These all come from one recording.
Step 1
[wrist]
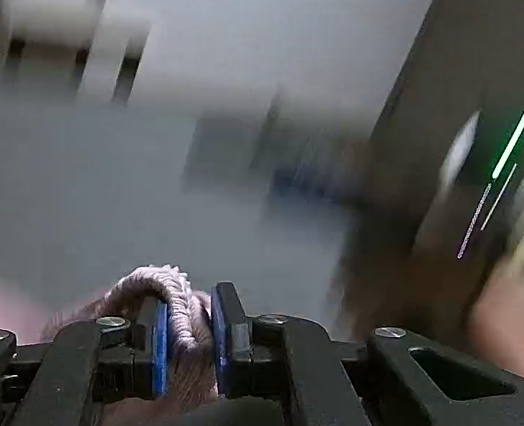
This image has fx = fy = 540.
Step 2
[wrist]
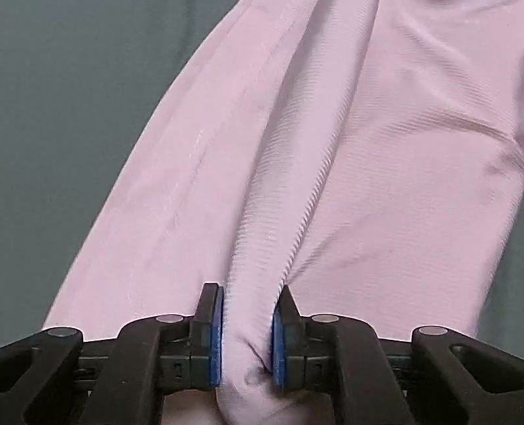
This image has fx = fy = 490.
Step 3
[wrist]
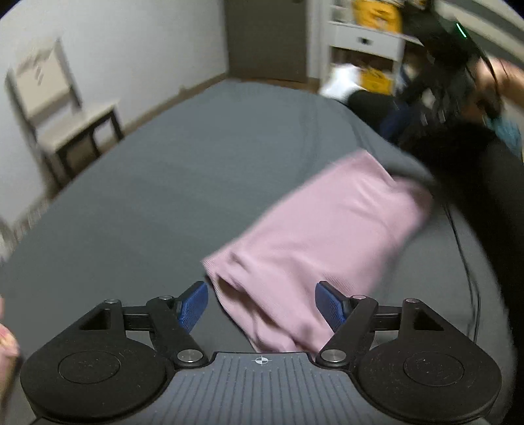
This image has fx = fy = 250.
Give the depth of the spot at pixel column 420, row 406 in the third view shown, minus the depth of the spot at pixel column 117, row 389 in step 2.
-1.5 inches
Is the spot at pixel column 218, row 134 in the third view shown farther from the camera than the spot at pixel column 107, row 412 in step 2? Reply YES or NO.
YES
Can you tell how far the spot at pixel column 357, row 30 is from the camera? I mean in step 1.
91.8 inches
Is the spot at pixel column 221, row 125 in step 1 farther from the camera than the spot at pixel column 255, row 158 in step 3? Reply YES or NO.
YES
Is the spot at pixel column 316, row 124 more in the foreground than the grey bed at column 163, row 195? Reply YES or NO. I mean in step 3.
NO
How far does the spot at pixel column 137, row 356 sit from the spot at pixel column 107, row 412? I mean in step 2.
0.7 inches
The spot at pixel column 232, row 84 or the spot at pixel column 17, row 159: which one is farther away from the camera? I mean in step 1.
the spot at pixel column 232, row 84
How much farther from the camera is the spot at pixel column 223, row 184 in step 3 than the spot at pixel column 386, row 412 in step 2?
14.1 inches
